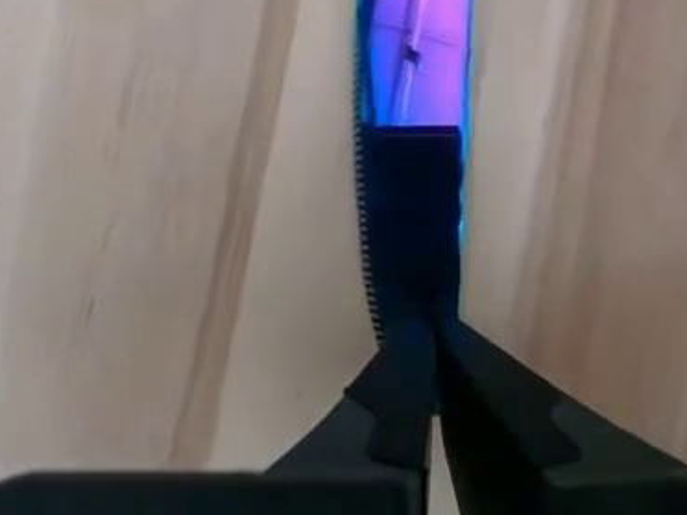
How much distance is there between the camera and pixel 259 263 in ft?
0.357

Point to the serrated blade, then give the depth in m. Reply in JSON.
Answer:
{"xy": [409, 194], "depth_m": 0.104}

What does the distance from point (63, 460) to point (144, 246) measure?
0.142 feet

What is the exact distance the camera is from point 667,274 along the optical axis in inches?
4.09

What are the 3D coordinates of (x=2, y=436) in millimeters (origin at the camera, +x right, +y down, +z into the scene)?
(-63, 33, 116)

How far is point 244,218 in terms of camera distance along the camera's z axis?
0.108 meters

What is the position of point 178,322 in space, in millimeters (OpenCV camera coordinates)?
(-30, 12, 111)

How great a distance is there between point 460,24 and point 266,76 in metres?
0.035

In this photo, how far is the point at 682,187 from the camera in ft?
0.336

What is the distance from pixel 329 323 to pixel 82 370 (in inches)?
1.84

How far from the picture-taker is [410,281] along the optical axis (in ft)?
0.346

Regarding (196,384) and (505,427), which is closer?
(505,427)

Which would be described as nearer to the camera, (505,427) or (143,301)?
(505,427)

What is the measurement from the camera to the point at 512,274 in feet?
0.347

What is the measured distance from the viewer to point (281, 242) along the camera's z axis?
0.355 feet

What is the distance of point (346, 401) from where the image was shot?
0.073 metres
